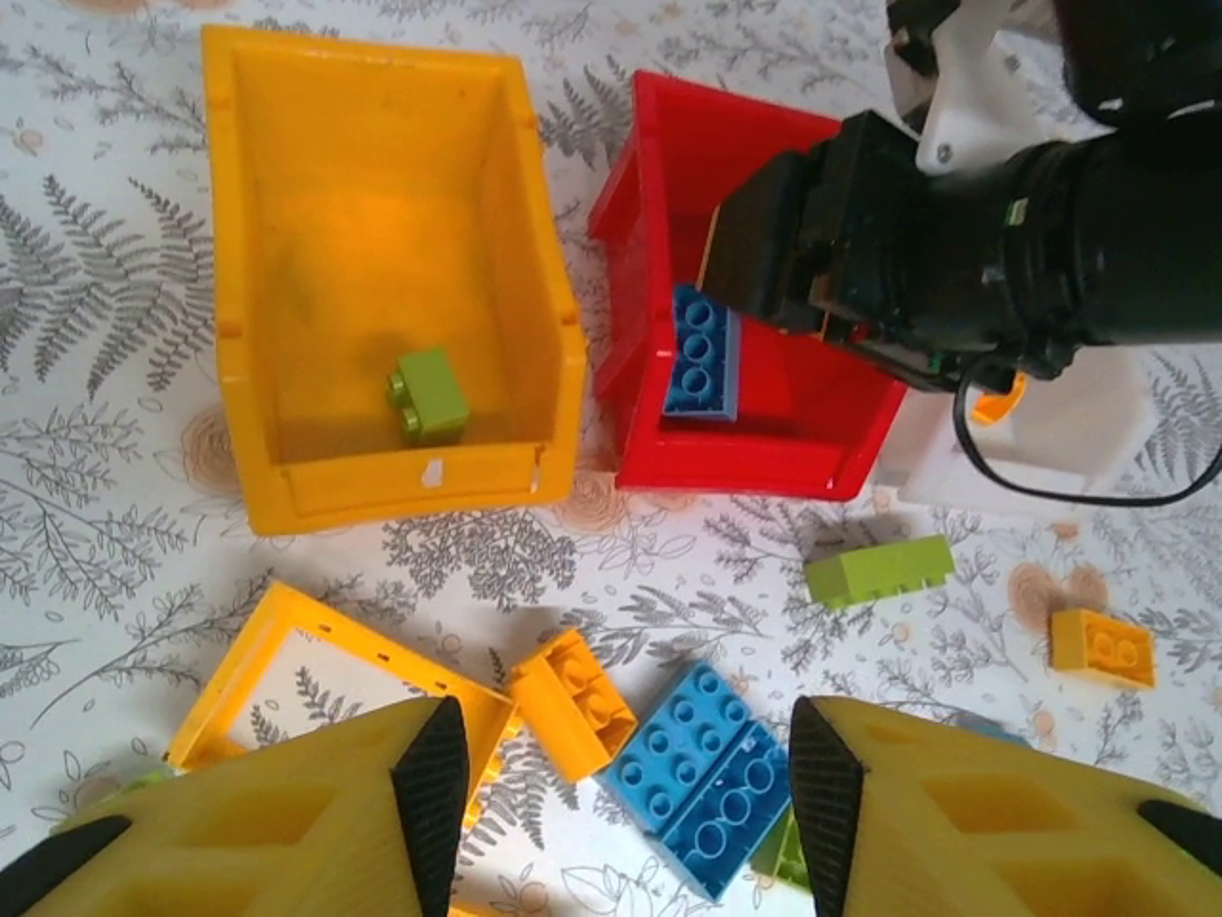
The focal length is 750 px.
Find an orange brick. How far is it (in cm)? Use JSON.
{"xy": [575, 705], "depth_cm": 27.2}
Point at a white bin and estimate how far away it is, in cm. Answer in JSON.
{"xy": [1108, 409], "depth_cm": 38.3}
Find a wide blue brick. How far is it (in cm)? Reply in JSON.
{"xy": [705, 755], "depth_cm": 29.8}
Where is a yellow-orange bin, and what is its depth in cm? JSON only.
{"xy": [239, 287], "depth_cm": 23.9}
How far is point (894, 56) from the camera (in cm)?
25.6
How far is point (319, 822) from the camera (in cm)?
6.3
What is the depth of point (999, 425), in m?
0.438
